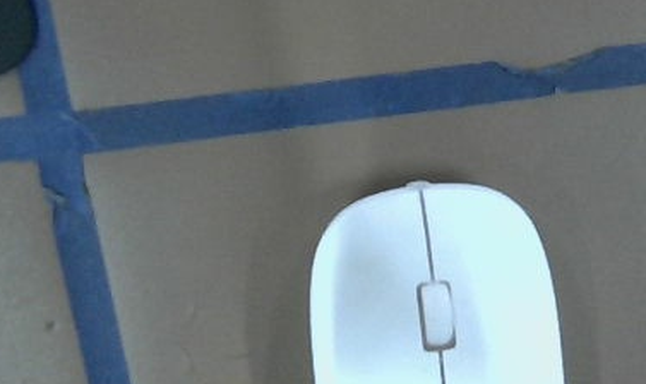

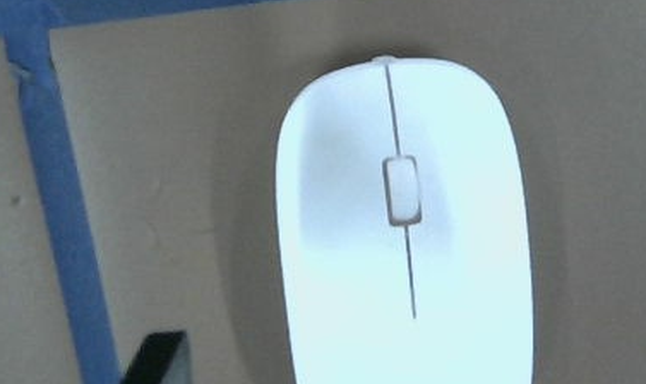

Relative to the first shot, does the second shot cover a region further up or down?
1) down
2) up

1)

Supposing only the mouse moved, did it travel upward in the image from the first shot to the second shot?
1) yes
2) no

1)

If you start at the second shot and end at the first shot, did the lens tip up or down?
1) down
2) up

2)

